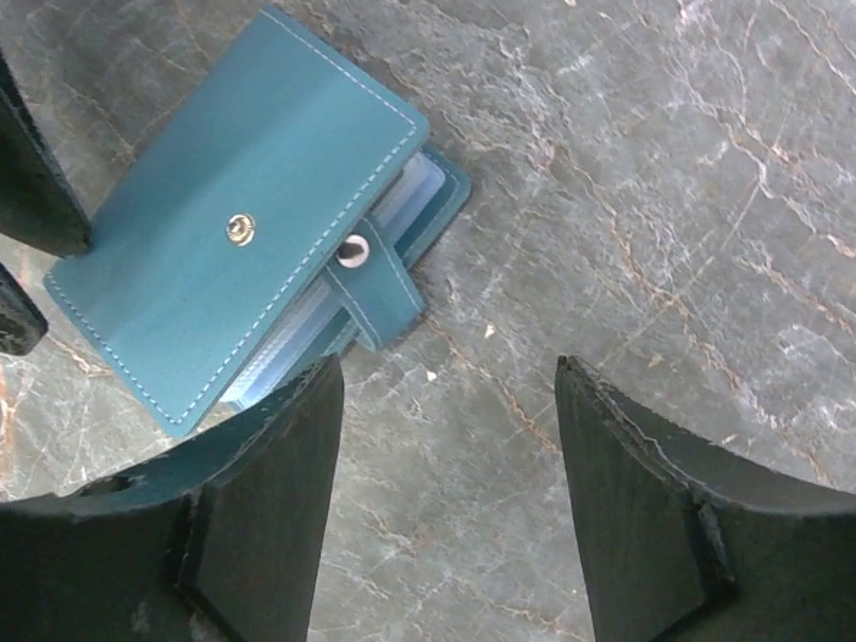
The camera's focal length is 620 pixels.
The along-axis distance from the fingertips to the wallet works out to 3.6 cm.
The side of the gripper that the wallet is on is the left.
